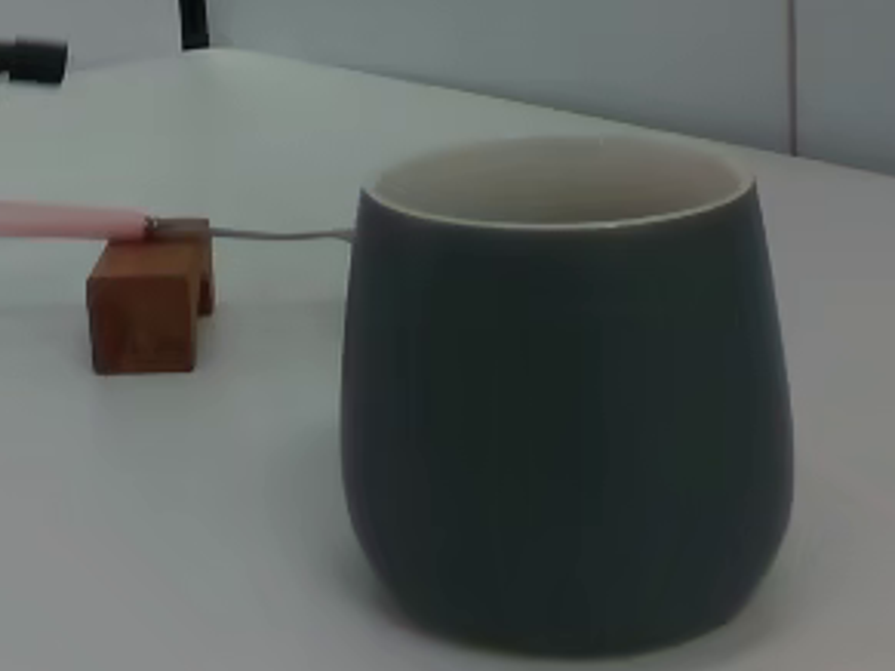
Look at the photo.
- How much is the width of the cup? Answer in m.
- 0.09 m.
- How far does the cup lie from the point of view of this shot? Answer in m.
- 0.37 m.
